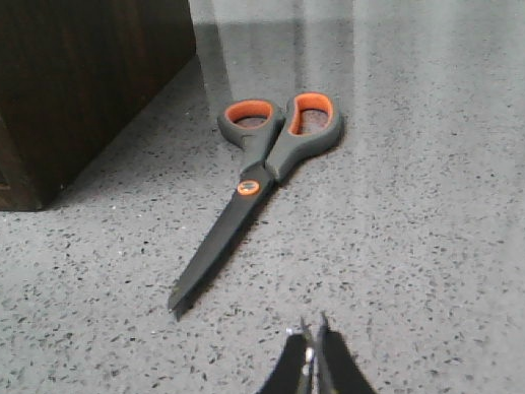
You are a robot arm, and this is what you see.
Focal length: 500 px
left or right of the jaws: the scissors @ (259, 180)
Left.
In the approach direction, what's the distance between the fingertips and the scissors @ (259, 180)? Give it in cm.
16.1 centimetres.
